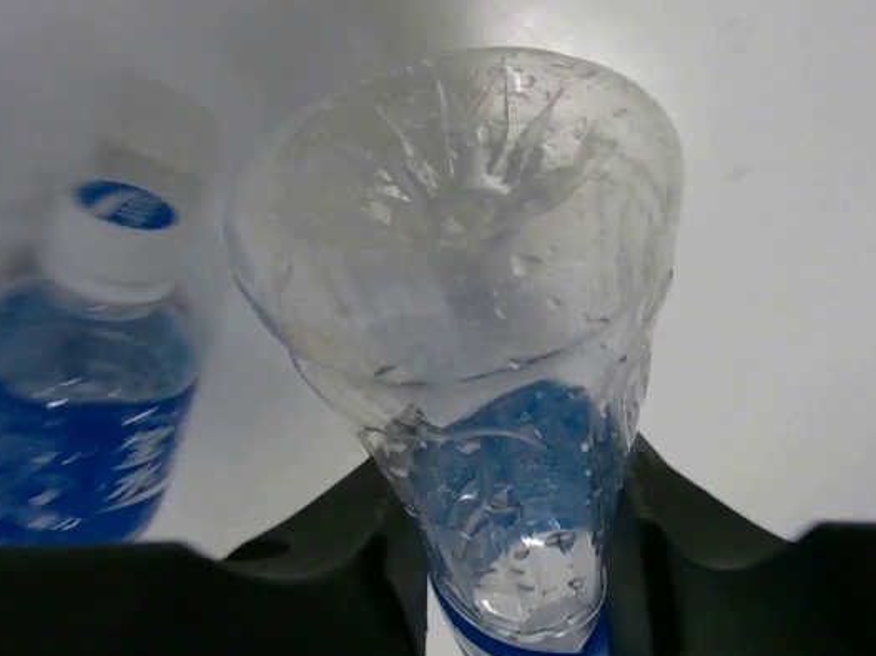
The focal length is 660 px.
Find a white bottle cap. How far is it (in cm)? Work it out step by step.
Pixel: (112, 239)
Opposite edges: (100, 299), (123, 184)
Span in the image = sqrt((123 - 100)^2 + (299 - 184)^2) = 117 px
Actual span ≈ 3.9 cm
Distance from the camera = focal length * actual span / span in the image = 660 * 3.9 / 117 = 22.0 cm
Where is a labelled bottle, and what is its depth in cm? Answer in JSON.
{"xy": [93, 359], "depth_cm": 19.3}
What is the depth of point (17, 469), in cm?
19.2
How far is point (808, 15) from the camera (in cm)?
22.6
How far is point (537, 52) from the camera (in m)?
0.214
